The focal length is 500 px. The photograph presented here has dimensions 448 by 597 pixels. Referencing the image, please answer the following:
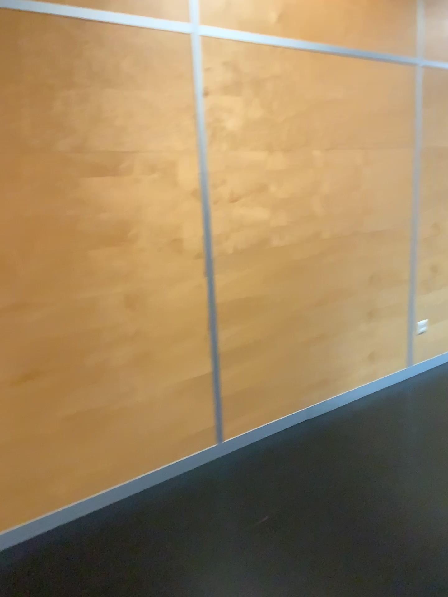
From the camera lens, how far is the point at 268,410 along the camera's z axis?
2.83 meters

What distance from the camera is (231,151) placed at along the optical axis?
95.6 inches

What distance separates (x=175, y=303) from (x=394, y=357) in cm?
188

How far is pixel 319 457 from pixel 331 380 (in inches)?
24.7

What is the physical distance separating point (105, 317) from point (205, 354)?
23.4 inches

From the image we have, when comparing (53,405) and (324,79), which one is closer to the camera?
(53,405)

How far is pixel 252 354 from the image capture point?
2699 millimetres

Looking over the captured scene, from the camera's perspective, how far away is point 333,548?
6.32ft

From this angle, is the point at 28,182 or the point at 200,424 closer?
the point at 28,182

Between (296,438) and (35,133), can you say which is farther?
(296,438)

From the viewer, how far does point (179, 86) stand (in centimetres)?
221

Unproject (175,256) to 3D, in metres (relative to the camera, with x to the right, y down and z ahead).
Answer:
(-0.22, -0.17, 2.32)

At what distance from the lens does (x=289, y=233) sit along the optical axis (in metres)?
2.73

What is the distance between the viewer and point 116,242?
2.13 m

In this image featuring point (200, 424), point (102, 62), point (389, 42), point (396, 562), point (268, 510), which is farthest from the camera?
point (389, 42)

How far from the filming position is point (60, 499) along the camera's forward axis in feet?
7.02

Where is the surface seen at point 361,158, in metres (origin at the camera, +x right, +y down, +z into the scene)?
(0.84, -0.81, 3.01)

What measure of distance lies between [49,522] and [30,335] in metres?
0.82

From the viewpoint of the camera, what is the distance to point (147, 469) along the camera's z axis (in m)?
2.38

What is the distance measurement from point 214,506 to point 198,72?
6.43 ft

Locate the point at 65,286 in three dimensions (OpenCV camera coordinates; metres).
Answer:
(-0.64, -0.02, 2.02)

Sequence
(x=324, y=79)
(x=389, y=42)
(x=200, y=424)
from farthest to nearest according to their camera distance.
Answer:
(x=389, y=42) → (x=324, y=79) → (x=200, y=424)

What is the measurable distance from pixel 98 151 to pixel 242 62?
879 mm
